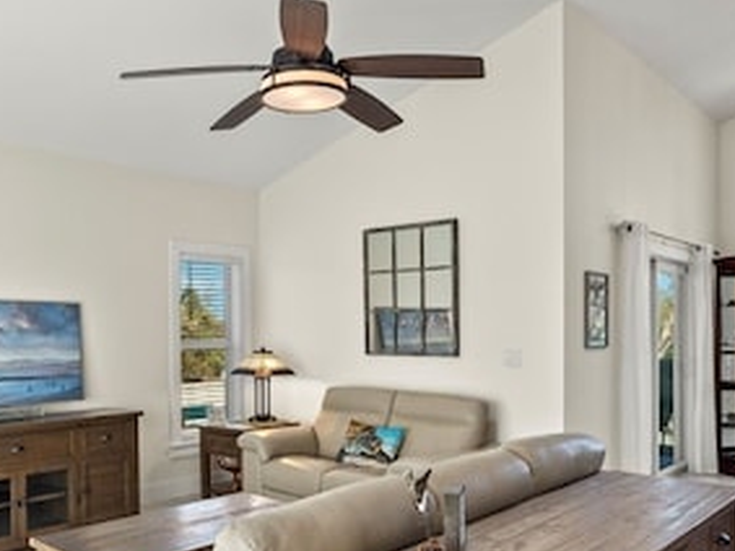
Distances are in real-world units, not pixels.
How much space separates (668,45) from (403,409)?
3.21m

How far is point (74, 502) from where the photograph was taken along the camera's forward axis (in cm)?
450

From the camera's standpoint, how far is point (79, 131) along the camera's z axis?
16.0ft

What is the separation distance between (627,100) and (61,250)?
4.18m

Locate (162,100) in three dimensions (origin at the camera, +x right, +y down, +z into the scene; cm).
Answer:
(-135, -112, 473)

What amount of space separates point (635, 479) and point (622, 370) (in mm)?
2593

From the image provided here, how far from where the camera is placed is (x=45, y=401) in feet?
15.8

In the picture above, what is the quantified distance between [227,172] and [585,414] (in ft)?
10.9

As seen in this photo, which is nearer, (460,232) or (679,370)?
(460,232)

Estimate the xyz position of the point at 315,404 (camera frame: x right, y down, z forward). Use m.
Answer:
(-0.45, 1.08, 5.85)

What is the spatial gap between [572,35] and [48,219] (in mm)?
3664

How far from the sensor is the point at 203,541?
2.87 meters

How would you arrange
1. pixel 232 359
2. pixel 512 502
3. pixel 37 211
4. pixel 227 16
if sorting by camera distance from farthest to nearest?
pixel 232 359, pixel 37 211, pixel 227 16, pixel 512 502

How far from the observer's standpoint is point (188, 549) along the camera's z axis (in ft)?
9.09

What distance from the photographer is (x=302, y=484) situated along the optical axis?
15.0 feet

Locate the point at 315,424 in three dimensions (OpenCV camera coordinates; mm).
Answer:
(-412, 1146, 5366)

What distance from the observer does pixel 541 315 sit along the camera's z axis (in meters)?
4.64

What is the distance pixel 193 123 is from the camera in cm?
508

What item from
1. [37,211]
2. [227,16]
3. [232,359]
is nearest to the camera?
[227,16]

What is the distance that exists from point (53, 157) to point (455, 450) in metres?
3.44

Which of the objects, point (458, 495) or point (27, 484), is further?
point (27, 484)

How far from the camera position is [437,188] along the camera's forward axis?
17.2 ft

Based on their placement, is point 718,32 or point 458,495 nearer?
point 458,495
